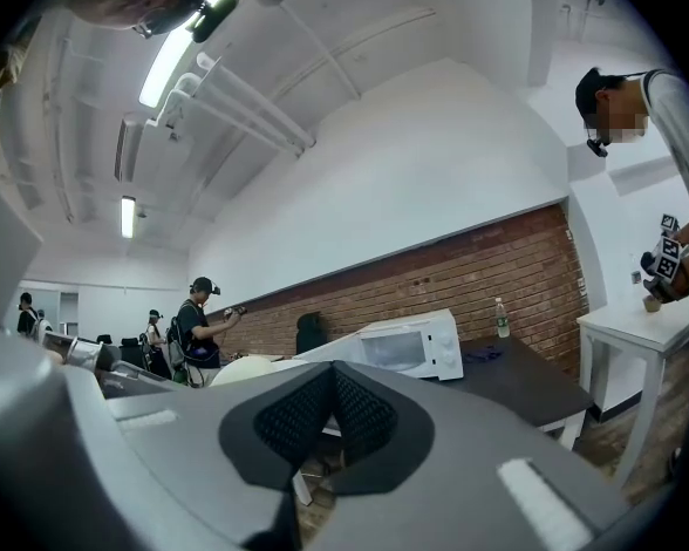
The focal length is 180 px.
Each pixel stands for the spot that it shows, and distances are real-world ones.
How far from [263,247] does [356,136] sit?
146.6cm

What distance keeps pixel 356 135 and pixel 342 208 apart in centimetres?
72.3

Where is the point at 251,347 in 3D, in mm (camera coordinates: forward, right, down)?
(2095, -1241, 968)

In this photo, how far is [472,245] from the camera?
3.310 feet

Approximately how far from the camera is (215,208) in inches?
99.51

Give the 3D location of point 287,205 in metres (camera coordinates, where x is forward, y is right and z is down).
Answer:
(1.686, -0.576, -0.715)

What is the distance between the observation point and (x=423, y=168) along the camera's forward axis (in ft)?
3.481

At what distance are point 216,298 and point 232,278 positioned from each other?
666mm

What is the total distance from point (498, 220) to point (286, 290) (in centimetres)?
187.0

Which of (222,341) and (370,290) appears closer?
(370,290)

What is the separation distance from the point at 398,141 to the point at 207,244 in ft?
11.262

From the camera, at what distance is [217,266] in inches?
97.43

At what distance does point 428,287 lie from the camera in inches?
44.87

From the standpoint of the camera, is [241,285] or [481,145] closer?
[481,145]

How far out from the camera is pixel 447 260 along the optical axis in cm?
109.0

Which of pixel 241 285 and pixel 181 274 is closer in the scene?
pixel 241 285

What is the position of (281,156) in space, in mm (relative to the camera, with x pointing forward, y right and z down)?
(1843, -751, -1452)

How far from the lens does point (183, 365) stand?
1072mm

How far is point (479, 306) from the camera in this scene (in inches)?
38.09

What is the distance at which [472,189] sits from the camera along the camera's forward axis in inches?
35.71

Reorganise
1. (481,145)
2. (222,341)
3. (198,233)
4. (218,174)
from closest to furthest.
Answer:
(481,145), (218,174), (222,341), (198,233)

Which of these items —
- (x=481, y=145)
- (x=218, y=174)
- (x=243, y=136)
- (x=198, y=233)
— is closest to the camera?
(x=481, y=145)

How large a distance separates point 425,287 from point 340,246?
2.259ft
